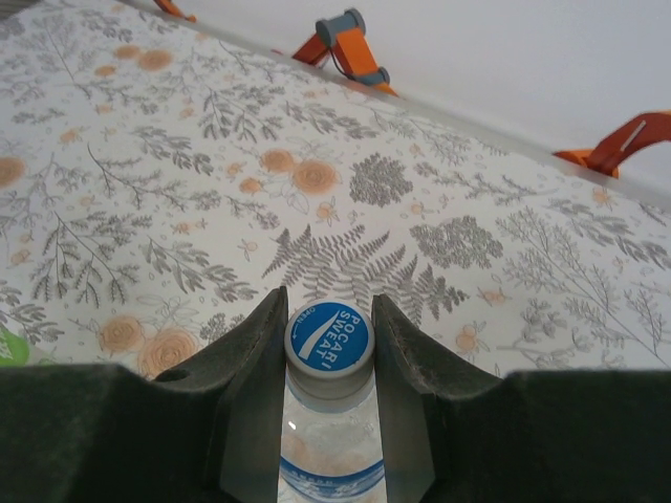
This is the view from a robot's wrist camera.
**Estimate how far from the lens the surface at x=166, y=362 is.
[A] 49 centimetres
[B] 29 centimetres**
B

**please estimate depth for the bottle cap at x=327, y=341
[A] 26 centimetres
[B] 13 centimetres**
B

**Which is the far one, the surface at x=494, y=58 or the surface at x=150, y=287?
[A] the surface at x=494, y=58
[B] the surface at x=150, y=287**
A

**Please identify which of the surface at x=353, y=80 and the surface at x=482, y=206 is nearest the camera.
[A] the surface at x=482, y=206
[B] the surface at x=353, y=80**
A

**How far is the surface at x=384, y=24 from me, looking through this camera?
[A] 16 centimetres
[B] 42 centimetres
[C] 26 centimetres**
B

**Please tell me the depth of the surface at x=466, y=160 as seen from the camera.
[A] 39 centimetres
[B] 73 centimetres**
A

